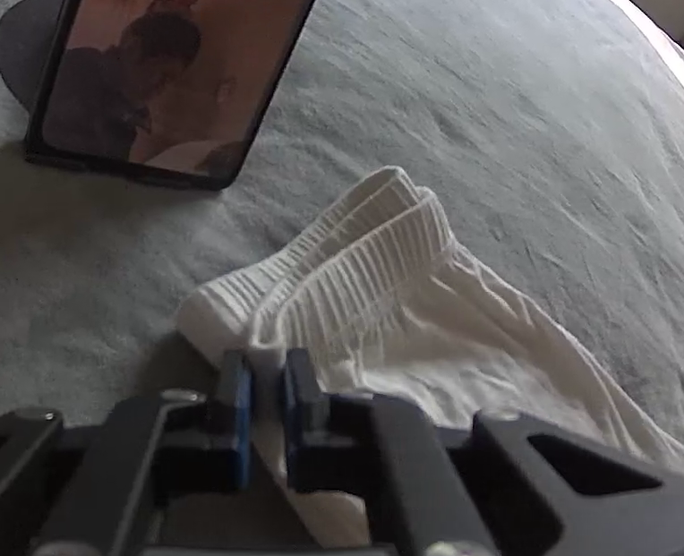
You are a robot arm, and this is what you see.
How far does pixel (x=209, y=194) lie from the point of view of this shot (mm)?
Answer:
Around 227 millimeters.
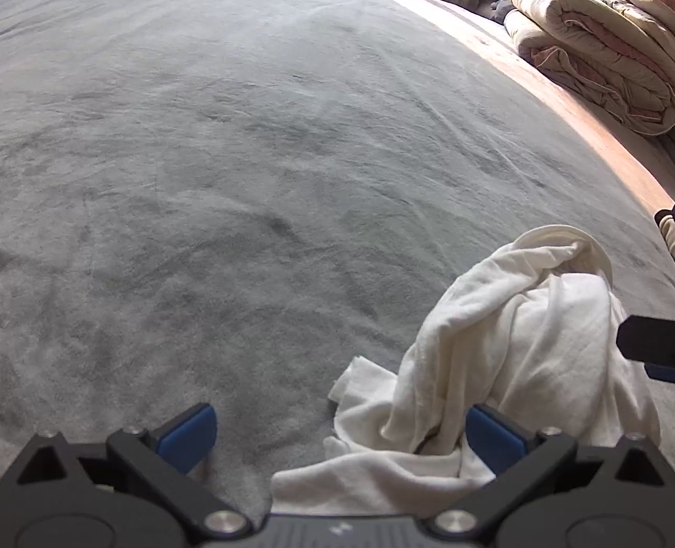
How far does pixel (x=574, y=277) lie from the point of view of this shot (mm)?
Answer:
Around 194 millimeters.
